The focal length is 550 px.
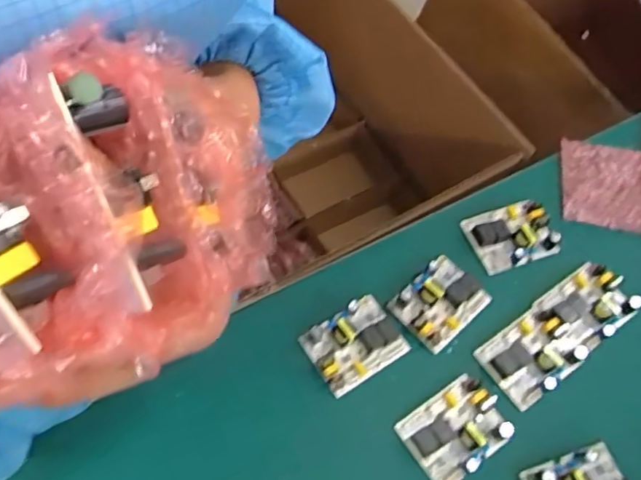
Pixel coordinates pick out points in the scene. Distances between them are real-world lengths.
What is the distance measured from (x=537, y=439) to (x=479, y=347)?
8.8 cm

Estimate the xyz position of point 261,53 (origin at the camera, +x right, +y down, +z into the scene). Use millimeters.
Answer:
(-28, -87, 256)

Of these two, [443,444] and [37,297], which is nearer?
[37,297]

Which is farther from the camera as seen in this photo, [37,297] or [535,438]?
[535,438]

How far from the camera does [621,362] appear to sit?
52.3 cm

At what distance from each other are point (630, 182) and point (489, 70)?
14.26 inches

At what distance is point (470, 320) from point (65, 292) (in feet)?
1.46

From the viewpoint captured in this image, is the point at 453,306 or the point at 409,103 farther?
the point at 409,103

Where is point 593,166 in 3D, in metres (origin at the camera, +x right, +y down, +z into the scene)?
(0.306, -0.083, 0.635)

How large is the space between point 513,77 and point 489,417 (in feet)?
1.97

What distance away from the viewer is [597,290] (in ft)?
1.79

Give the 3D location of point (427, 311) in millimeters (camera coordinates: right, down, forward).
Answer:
(100, 67, 519)

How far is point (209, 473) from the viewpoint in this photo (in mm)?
530

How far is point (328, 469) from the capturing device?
0.52 m

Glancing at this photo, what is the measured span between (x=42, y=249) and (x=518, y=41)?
2.962 ft

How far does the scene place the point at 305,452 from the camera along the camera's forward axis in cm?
52.2

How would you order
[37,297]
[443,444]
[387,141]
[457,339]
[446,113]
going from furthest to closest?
[387,141] > [446,113] > [457,339] > [443,444] > [37,297]

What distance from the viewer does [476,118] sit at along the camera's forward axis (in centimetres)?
69.4

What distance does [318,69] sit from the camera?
0.898 feet

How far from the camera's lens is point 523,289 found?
559mm

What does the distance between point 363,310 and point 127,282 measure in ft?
1.29

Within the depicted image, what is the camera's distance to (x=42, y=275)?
5.26 inches

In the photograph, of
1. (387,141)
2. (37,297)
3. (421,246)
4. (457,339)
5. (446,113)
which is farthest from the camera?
(387,141)
